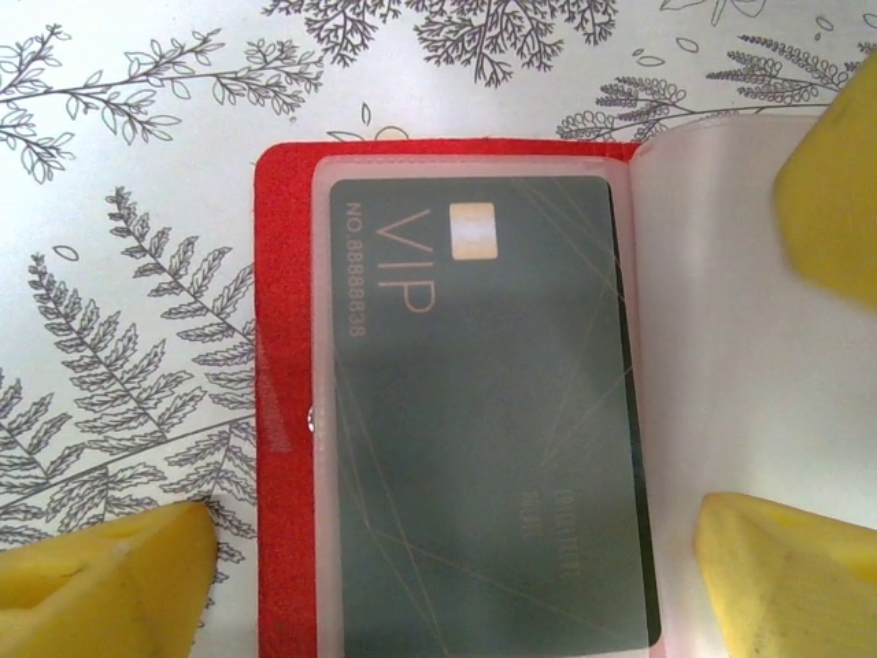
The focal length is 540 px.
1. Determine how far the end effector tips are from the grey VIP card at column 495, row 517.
The fingertips are 0.3 in from the grey VIP card at column 495, row 517.
